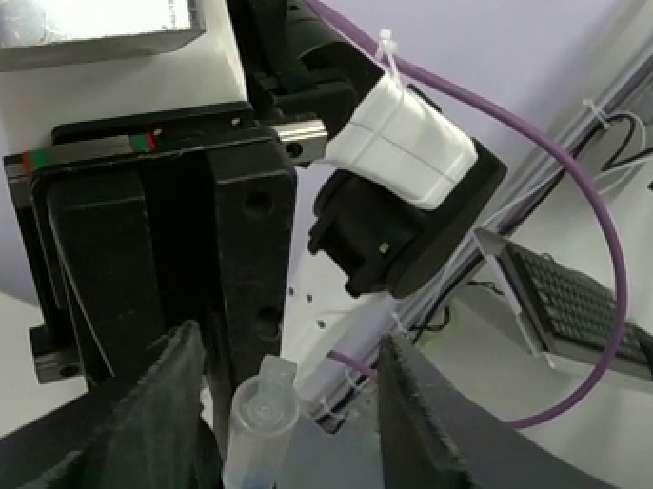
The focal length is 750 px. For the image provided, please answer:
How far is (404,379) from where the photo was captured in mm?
116

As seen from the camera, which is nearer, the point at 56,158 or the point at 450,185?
the point at 56,158

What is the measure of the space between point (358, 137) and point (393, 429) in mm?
274

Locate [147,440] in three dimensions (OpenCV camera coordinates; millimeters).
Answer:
(-26, 28, 107)

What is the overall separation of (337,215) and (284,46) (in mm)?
270

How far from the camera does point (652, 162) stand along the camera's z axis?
0.797m

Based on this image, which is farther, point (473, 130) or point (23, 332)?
point (473, 130)

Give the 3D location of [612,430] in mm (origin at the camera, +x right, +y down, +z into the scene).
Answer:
(527, 345, 1370)

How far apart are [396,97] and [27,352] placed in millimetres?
561

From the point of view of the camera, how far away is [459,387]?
47.72 inches

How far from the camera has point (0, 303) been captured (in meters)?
0.817

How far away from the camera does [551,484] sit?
75 mm

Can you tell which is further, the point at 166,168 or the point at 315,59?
the point at 315,59

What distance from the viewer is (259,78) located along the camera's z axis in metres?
0.280

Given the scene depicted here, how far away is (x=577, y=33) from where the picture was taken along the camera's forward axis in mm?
902

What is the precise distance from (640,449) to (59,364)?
141.4 cm

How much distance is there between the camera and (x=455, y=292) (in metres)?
0.984

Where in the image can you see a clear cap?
(261,427)
